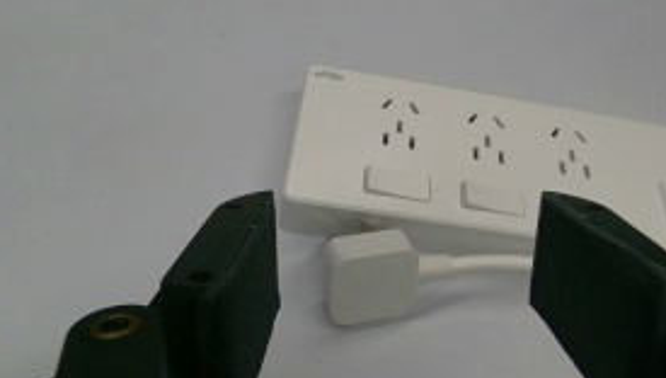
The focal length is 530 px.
The plug at pixel column 374, row 277 has a depth from the camera of 20.1 centimetres.
The spot at column 78, row 71 has a depth from the camera of 28.9 centimetres.
The spot at column 240, row 267 has a depth from the camera of 8.2 centimetres.
The spot at column 655, row 149 has a depth from the camera of 26.4 centimetres.
The spot at column 170, row 61 has a depth from the camera of 30.0 centimetres.
The spot at column 657, row 30 has a depth from the camera of 37.5 centimetres.
From the camera's viewpoint, the closer of the spot at column 628, row 20 and the spot at column 570, row 136 is the spot at column 570, row 136.
